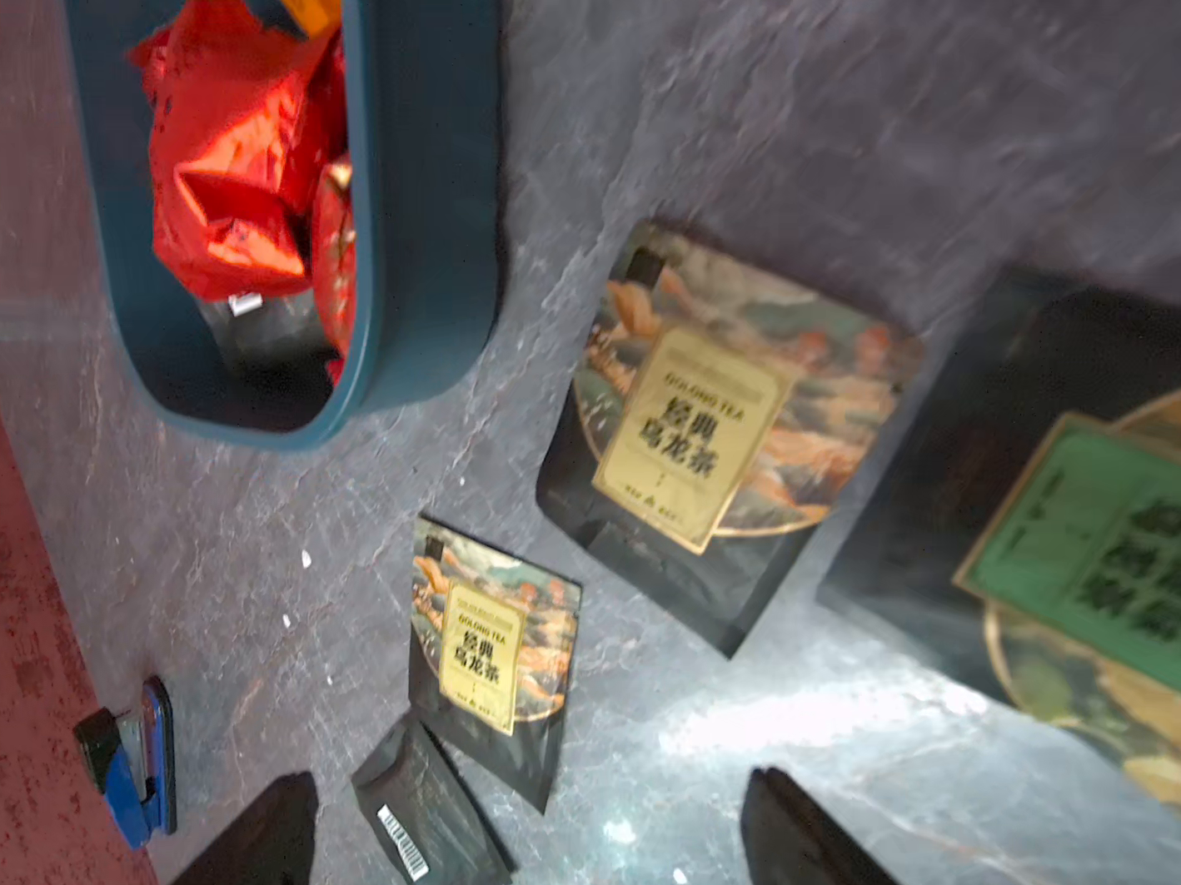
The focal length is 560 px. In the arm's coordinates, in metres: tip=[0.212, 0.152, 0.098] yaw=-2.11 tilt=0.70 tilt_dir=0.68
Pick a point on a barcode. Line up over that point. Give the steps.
Barcode: at (403, 843)
Going straight down, the gripper lands at: (714, 618)
Error right in the picture ≈ -0.145 m
Error up in the picture ≈ -0.158 m
Picture right, in the arm's axes = (cos(yaw), sin(yaw)) = (cos(-2.11), sin(-2.11)) = (-0.513, -0.858)
Picture up, in the arm's axes = (-sin(yaw), cos(yaw)) = (0.858, -0.513)
Move = error right × picture right + error up × picture up = -0.145 × (-0.513, -0.858) + (-0.158) × (0.858, -0.513) = (-0.061, 0.205) m
New position = tip + move = (0.212, 0.152) + (-0.061, 0.205) = (0.151, 0.357) m
Length of the move = √((-0.061)² + 0.205²) = 0.214 m
Already lined up (within 0.02 m)? 0.214 ≥ 0.02, so no
